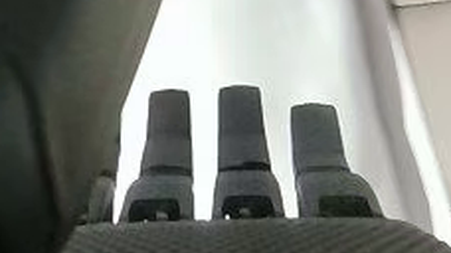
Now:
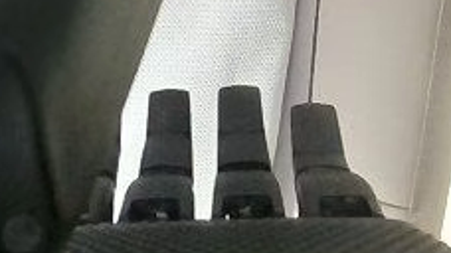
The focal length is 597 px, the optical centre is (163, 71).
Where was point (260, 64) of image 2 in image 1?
out of view
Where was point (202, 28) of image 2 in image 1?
out of view
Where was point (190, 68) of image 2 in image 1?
out of view
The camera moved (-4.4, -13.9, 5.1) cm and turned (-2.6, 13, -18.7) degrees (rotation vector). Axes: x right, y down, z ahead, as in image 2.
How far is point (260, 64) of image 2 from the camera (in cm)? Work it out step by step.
Same point in image 1: out of view, so can't triangulate
Estimated depth: about 45.7 cm
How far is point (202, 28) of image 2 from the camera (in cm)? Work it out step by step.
Same point in image 1: out of view, so can't triangulate
Estimated depth: about 43.4 cm
